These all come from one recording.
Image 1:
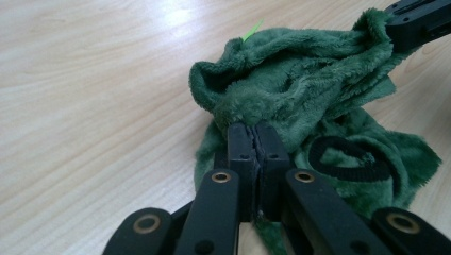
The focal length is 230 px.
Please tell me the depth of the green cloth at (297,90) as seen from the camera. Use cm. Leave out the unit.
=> 12.0
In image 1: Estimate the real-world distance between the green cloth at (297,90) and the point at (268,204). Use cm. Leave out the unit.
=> 6.4
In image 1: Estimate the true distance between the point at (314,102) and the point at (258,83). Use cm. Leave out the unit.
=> 3.2
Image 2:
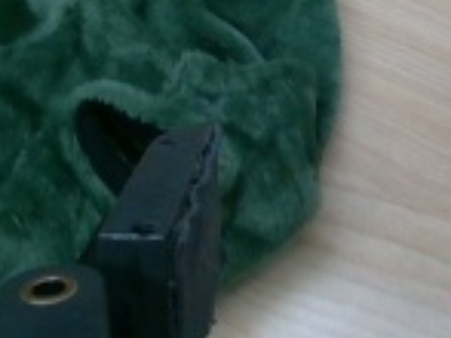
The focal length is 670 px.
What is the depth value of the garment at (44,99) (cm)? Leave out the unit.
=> 24.3
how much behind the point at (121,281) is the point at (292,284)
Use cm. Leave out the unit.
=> 12.9
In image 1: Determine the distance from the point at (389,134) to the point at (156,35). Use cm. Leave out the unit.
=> 23.5
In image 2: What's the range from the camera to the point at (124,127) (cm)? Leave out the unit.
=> 21.4
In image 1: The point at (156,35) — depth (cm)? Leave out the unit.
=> 24.5
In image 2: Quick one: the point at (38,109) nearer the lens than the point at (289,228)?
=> No
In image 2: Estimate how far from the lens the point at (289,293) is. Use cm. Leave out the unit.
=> 20.1
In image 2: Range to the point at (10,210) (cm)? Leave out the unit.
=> 20.7
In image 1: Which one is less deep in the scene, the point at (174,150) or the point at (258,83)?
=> point at (258,83)
